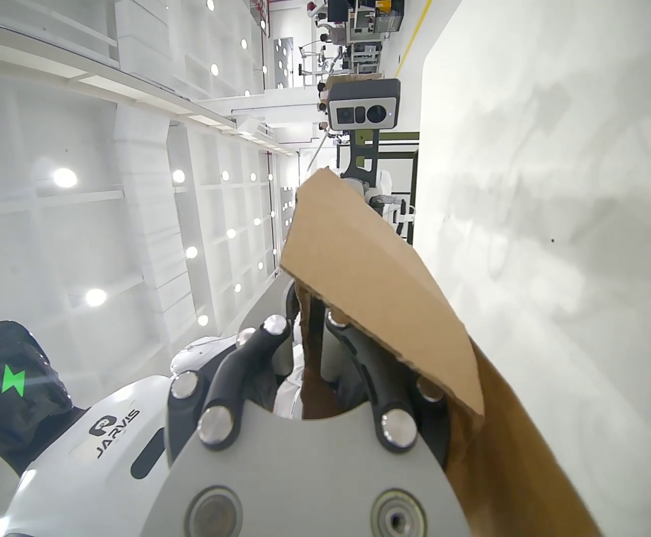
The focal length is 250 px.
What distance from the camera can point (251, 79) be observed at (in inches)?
234.16

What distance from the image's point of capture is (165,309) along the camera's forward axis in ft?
14.26

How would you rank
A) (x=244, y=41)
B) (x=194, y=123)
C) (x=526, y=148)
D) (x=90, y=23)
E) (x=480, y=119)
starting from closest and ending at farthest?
(x=526, y=148), (x=480, y=119), (x=90, y=23), (x=194, y=123), (x=244, y=41)

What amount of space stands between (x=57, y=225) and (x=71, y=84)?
6.414 ft

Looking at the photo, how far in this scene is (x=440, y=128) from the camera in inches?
17.57

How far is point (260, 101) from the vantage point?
16.299 feet

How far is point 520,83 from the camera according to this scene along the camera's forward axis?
234mm

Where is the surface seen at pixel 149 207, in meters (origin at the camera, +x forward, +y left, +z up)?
(4.238, 3.094, 0.919)

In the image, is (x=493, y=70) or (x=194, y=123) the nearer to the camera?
(x=493, y=70)

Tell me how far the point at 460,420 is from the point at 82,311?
15.946 ft

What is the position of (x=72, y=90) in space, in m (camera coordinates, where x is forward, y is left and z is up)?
(2.958, 3.437, 2.322)

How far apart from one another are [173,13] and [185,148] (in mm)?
2238

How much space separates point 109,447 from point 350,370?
39.5 centimetres

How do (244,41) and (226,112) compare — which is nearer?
(226,112)

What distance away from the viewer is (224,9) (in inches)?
191.82

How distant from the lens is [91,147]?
3491 mm

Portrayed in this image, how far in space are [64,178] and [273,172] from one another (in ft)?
16.59

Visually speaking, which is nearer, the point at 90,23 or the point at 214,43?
the point at 90,23

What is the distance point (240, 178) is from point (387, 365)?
699.0 centimetres

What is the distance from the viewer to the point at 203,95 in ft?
15.49

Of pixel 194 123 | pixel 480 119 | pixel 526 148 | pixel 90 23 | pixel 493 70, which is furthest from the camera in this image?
pixel 194 123

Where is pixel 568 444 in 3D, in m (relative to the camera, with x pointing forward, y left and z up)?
(0.177, -0.207, -0.156)

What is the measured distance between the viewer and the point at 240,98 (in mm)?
4950
